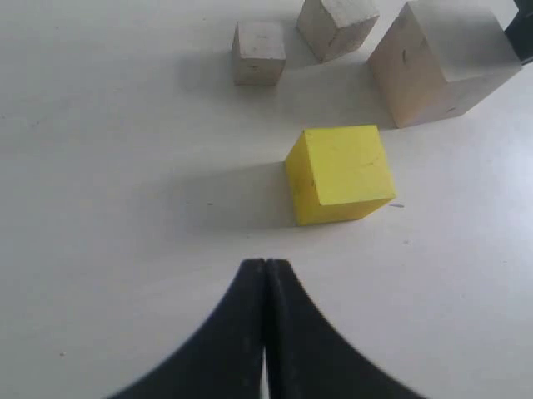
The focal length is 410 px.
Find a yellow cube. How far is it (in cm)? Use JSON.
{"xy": [341, 174], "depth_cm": 29.3}
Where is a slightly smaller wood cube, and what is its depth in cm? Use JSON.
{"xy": [259, 51], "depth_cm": 34.5}
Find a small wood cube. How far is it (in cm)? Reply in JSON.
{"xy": [335, 23], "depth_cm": 36.0}
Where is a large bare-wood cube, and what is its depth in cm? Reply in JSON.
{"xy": [437, 62], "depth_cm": 32.4}
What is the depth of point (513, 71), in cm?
33.9
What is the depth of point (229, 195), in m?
0.336
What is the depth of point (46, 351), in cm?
27.3
